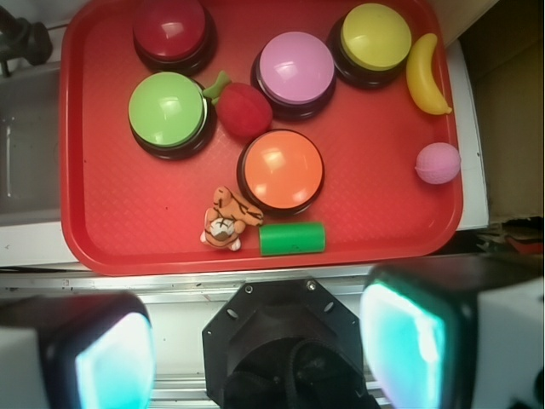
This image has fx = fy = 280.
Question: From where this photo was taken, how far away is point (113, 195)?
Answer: 29.1 cm

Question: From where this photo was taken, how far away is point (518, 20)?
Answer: 24.1 cm

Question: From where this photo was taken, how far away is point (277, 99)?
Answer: 26.9 cm

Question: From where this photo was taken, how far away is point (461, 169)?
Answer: 28.1 cm

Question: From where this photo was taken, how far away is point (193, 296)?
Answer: 28.2 cm

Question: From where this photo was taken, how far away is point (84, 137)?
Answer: 29.3 cm

